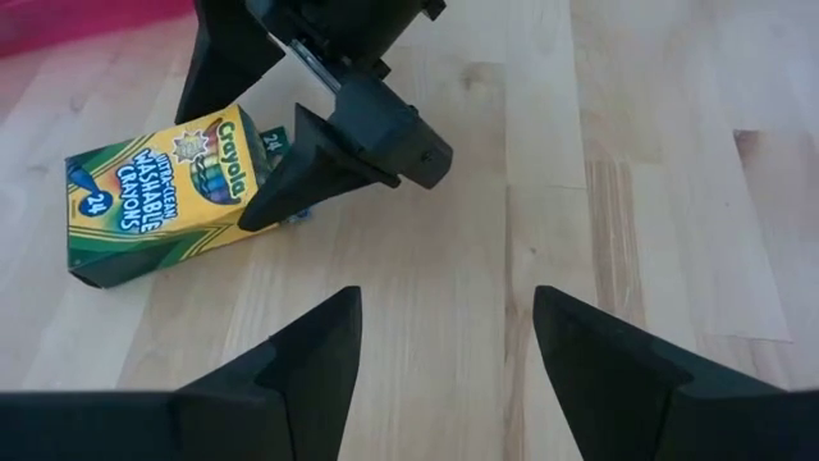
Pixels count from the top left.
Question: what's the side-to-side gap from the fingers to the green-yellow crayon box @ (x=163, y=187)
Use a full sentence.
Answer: The side offset from the fingertips to the green-yellow crayon box @ (x=163, y=187) works out to 14.3 cm to the left.

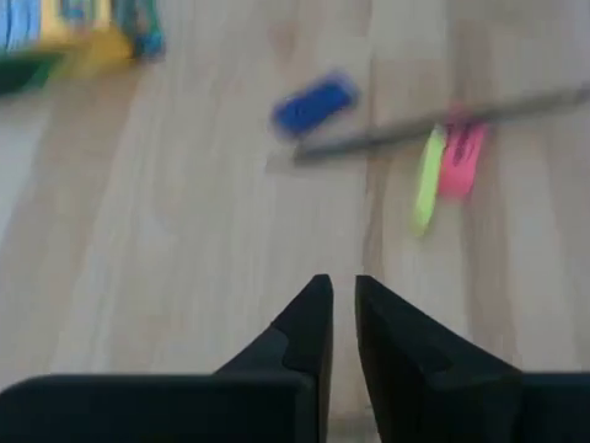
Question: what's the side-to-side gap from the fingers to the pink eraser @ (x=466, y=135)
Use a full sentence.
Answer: The side offset from the fingertips to the pink eraser @ (x=466, y=135) works out to 7.0 cm to the right.

